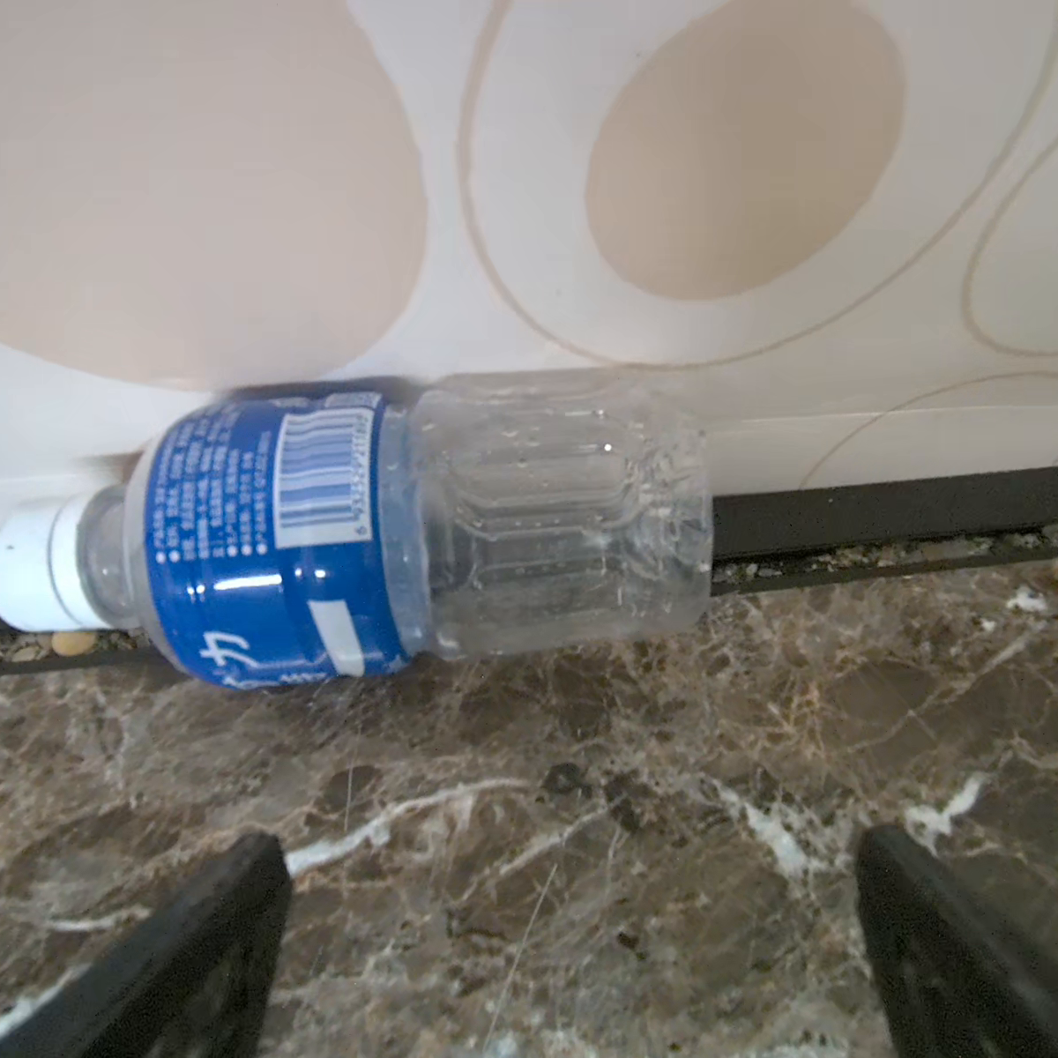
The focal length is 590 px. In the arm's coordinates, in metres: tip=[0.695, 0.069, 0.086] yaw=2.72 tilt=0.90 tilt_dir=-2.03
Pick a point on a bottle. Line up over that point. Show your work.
Bottle: pixel (334, 534)
Spot straight below the gripper: (554, 845)
Gap right in the picture ≈ -0.046 m
Gap up in the picture ≈ 0.055 m
Picture right, in the arm's axes = (cos(yaw), sin(yaw)) = (cos(2.72), sin(2.72)) = (-0.912, 0.409)
Picture up, in the arm's axes = (-sin(yaw), cos(yaw)) = (-0.409, -0.912)
Move = gap right * picture right + gap up * picture up = -0.046 * (-0.912, 0.409) + 0.055 * (-0.409, -0.912) = (0.019, -0.069) m
Goal = tip + move = (0.695, 0.069) + (0.019, -0.069) = (0.714, 0.000) m
Length of the move = sqrt(0.019^2 + (-0.069)^2) = 0.072 m
Lined up to begin with (within 0.02 m)? 0.072 >= 0.02, so no
